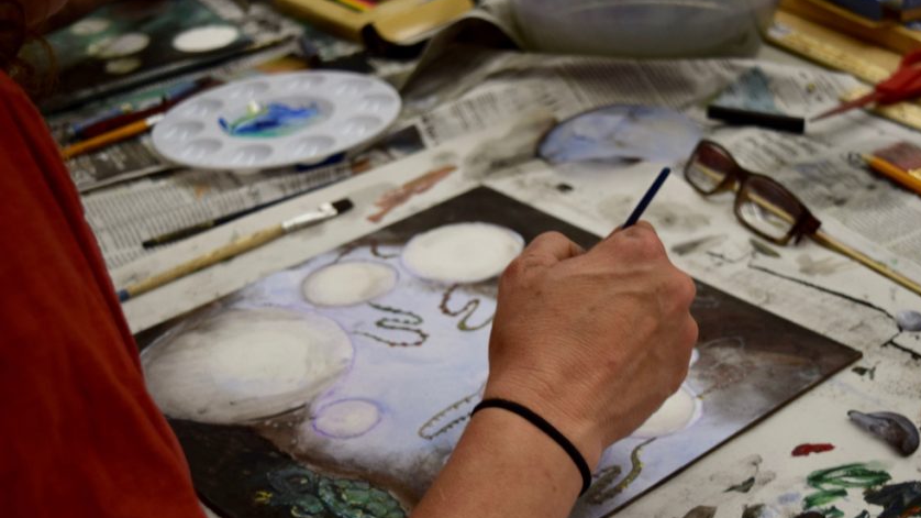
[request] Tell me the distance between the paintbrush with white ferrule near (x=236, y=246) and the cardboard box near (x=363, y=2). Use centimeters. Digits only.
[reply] 32.2
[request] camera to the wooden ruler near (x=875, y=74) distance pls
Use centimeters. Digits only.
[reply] 107.7
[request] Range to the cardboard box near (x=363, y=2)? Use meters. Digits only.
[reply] 1.188
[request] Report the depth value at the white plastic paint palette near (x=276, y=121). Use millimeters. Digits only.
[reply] 1045
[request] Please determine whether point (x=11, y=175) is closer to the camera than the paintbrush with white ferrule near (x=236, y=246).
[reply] Yes
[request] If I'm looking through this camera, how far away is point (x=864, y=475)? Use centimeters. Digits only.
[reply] 76.6
